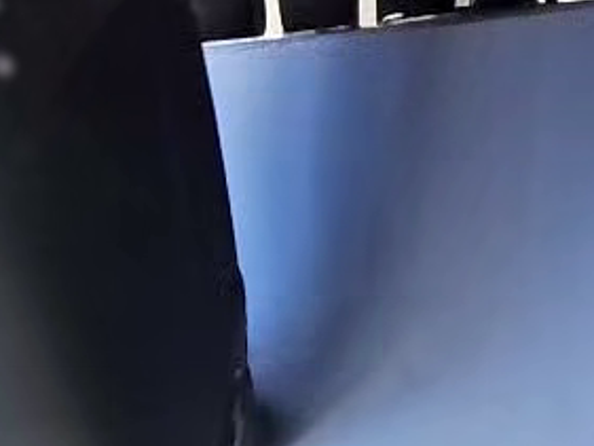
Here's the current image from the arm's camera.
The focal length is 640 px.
What's the camera depth reading for the point at (370, 440) (cm)? 11.6 cm
What's the camera depth reading for the point at (362, 246) (cm)? 9.0 cm
What's the camera depth reading for the point at (159, 343) (cm)? 7.0 cm
